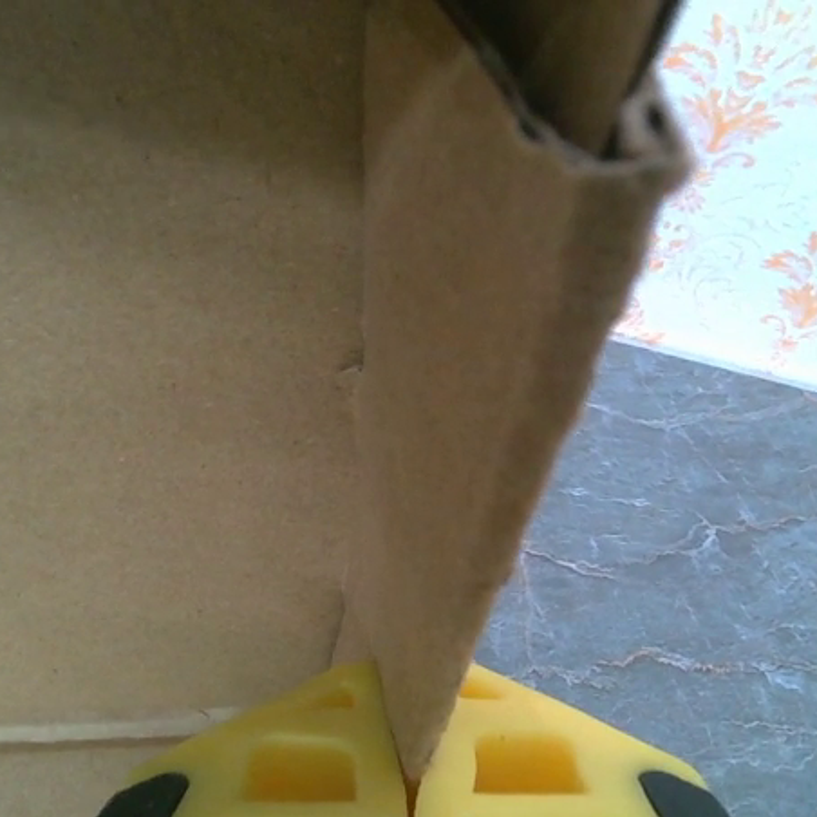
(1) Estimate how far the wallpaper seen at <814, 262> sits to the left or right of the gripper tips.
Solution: 16.2 centimetres to the right, roughly.
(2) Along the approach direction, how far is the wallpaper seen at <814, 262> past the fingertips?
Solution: 21.4 centimetres more.
